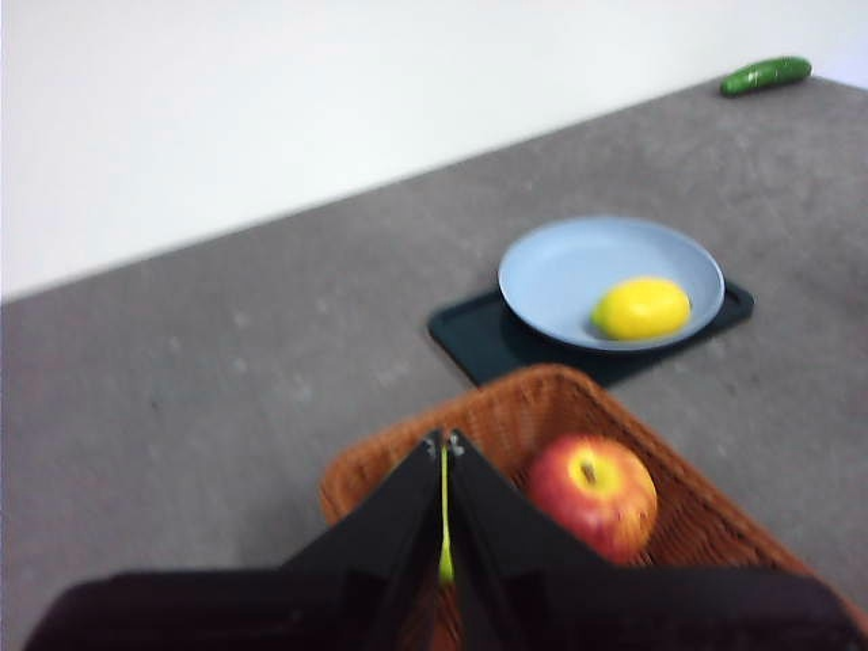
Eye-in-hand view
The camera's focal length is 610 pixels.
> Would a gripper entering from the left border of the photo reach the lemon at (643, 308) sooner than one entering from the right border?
No
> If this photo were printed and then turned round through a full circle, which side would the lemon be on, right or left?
Right
